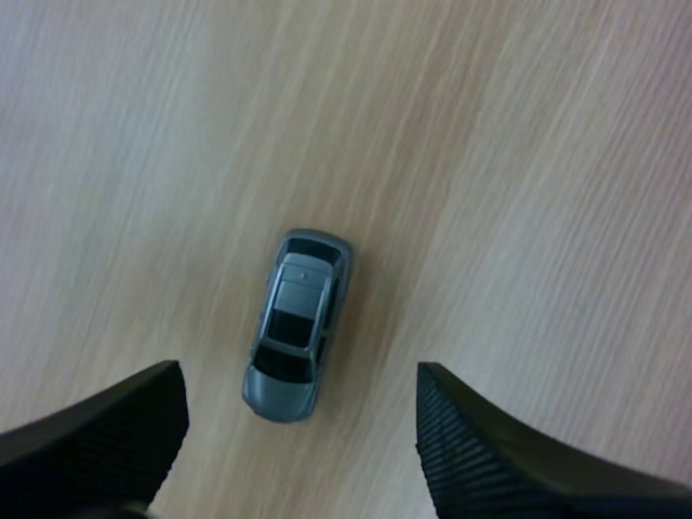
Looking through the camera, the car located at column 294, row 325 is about 13.7 centimetres away.
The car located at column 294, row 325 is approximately 2.6 centimetres in width.
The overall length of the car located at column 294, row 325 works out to 6.8 centimetres.
